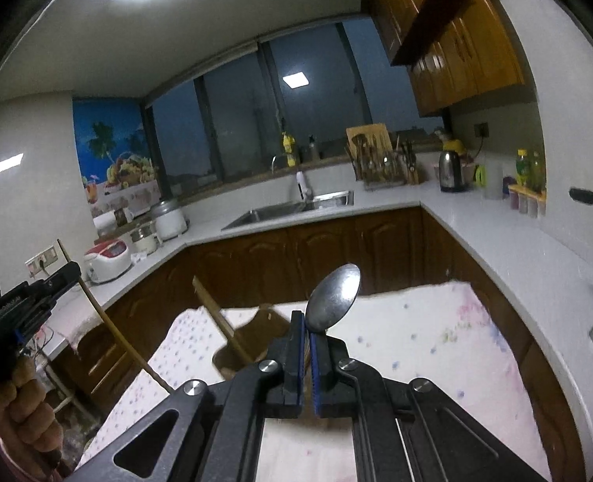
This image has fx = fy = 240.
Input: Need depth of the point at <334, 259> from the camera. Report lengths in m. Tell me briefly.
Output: Estimated at 1.31 metres.
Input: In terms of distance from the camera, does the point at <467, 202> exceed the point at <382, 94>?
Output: nope
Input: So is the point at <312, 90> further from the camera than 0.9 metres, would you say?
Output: yep
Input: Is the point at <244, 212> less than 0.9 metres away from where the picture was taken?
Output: nope
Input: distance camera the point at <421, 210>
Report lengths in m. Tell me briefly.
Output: I'd estimate 1.12 metres.
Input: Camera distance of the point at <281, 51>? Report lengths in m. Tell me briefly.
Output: 1.56 metres or so.
